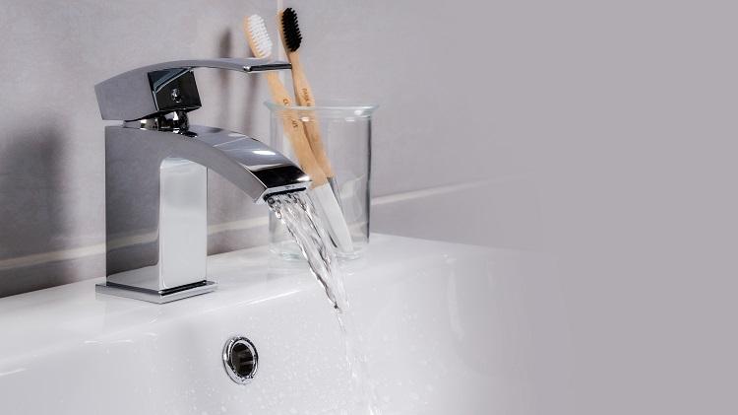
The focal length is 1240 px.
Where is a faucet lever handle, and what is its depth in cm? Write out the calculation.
Location: (165, 86)
Edge pixels: (98, 103), (289, 64)
Apparent size = sqrt((289 - 98)^2 + (103 - 64)^2) = 195 px
Real size ≈ 11.6 cm
Distance = focal length * real size / apparent size = 1240 * 11.6 / 195 = 73.8 cm
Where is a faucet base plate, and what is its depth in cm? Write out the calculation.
Location: (155, 294)
Edge pixels: (95, 291), (216, 288)
Apparent size = sqrt((216 - 95)^2 + (291 - 288)^2) = 121 px
Real size ≈ 7.5 cm
Distance = focal length * real size / apparent size = 1240 * 7.5 / 121 = 76.9 cm
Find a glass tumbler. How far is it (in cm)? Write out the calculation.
Location: (343, 165)
Edge pixels: (330, 105), (339, 257)
Apparent size = sqrt((339 - 330)^2 + (257 - 105)^2) = 152 px
Real size ≈ 11.1 cm
Distance = focal length * real size / apparent size = 1240 * 11.1 / 152 = 90.6 cm
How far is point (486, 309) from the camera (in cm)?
89.9
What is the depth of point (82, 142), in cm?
79.0
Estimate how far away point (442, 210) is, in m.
1.18
